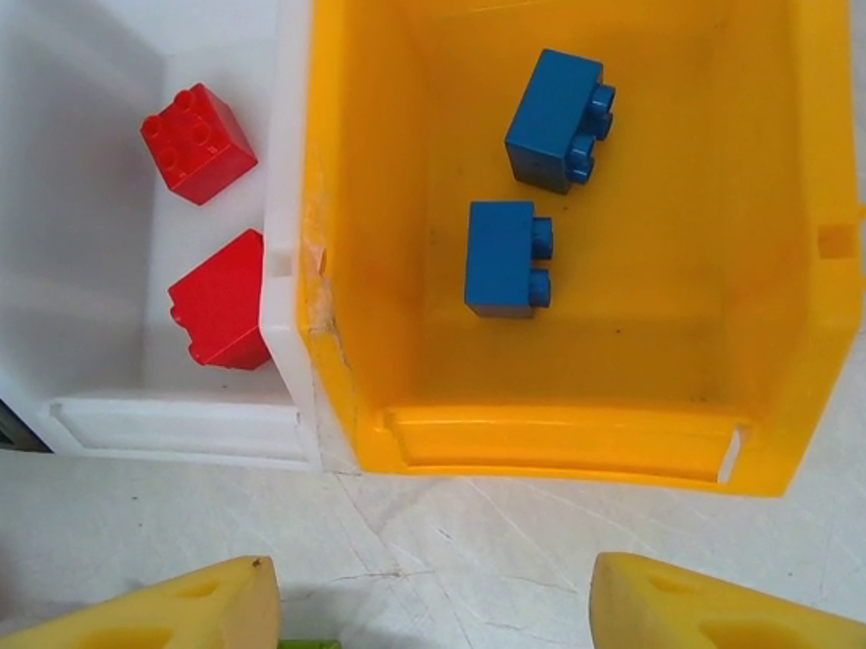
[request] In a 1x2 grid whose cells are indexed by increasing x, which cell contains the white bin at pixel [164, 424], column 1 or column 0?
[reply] column 0
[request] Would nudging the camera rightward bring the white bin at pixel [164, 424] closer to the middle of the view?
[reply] no
